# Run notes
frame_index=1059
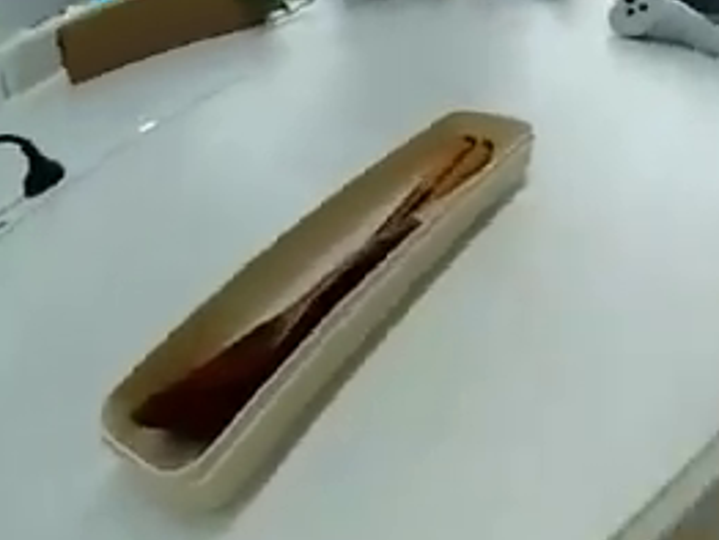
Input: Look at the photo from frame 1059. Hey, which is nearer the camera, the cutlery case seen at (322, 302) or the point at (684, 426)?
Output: the point at (684, 426)
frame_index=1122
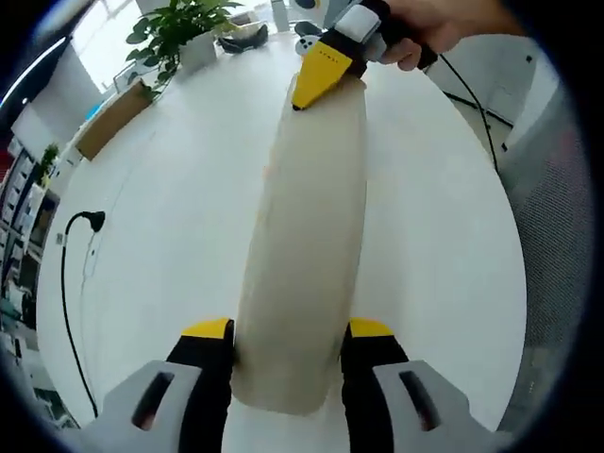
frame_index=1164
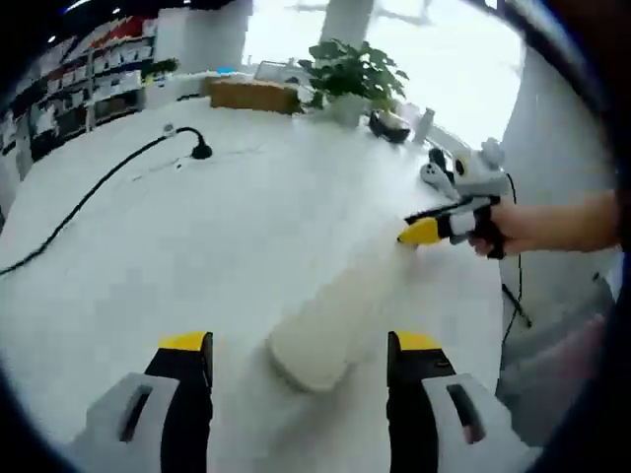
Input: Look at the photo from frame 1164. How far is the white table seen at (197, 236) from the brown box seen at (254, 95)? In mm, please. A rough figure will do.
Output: about 603 millimeters
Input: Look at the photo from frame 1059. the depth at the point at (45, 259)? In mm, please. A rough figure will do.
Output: about 344 millimeters
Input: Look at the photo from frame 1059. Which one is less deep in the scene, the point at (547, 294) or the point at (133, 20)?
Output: the point at (547, 294)
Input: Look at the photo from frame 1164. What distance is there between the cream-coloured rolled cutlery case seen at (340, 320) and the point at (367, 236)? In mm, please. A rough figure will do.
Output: about 138 millimeters
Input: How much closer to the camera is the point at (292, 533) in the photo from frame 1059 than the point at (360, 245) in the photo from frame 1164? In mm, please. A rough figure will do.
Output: 104 millimeters
